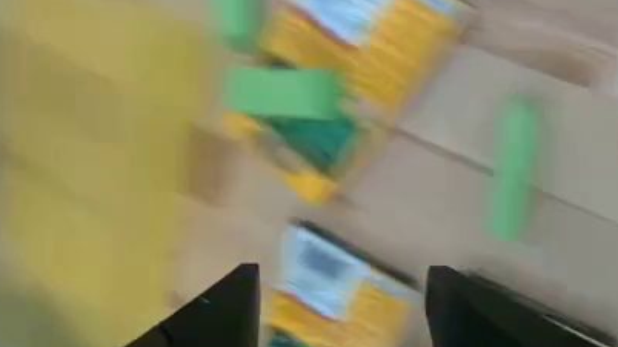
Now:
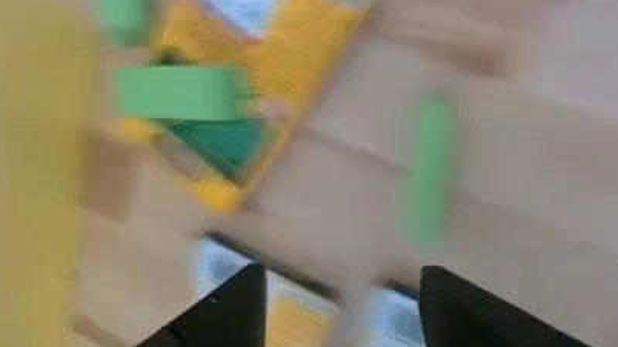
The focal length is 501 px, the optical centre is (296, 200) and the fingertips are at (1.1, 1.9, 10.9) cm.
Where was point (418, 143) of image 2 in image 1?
[503, 145]
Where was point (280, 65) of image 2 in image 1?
[375, 71]
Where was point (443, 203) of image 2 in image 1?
[527, 202]
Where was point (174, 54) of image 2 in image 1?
[279, 59]
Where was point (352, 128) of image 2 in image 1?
[441, 130]
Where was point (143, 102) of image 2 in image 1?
[248, 101]
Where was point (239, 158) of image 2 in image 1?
[333, 155]
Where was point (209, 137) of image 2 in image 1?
[307, 135]
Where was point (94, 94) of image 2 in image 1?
[203, 94]
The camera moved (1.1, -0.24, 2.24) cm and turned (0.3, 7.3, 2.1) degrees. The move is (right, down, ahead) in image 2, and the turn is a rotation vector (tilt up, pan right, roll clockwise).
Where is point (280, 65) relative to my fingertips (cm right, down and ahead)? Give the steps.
In image 1: (375, 71)
Lens distortion: small
With the camera's turn undone = (375, 71) rotated by (-0.3, -7.3, -2.1) degrees = (306, 74)
Shift in x = 306 − 280 = 26 px
Pixels from centre = 306 − 296 = 10 px
Depth = (focal length × move right − pixels from centre × move ahead) ÷ shift = (501 × 1.1 − 10 × 2.24) ÷ 26 = (551.1 − 22.4) ÷ 26 = 528.7 ÷ 26 = 20.3 cm
Right of the camera = (x − centre x) × depth ÷ focal length = (280 − 296) × 20.3 ÷ 501 = -0.6 cm
Down from the camera = (y − centre y) × depth ÷ focal length = (65 − 200) × 20.3 ÷ 501 = -5.5 cm
Offset = (right, down, depth) − fingertips = (-0.6, -5.5, 20.3) − (1.1, 1.9, 10.9) = (-1.7, -7.4, 9.4) cm
Would closing now pinch that exact spot? no
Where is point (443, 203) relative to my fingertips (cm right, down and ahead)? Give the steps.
In image 1: (527, 202)
Lens distortion: small
With the camera's turn undone = (527, 202) rotated by (-0.3, -7.3, -2.1) degrees = (453, 198)
Shift in x = 453 − 443 = 10 px
Pixels from centre = 453 − 296 = 157 px
Depth = (focal length × move right − pixels from centre × move ahead) ÷ shift = (501 × 1.1 − 157 × 2.24) ÷ 10 = (551.1 − 351.68) ÷ 10 = 199.42 ÷ 10 = 19.9 cm
Right of the camera = (x − centre x) × depth ÷ focal length = (443 − 296) × 19.9 ÷ 501 = 5.8 cm
Down from the camera = (y − centre y) × depth ÷ focal length = (203 − 200) × 19.9 ÷ 501 = 0.1 cm
Offset = (right, down, depth) − fingertips = (5.8, 0.1, 19.9) − (1.1, 1.9, 10.9) = (4.7, -1.8, 9.0) cm
Would closing now pinch that exact spot? no
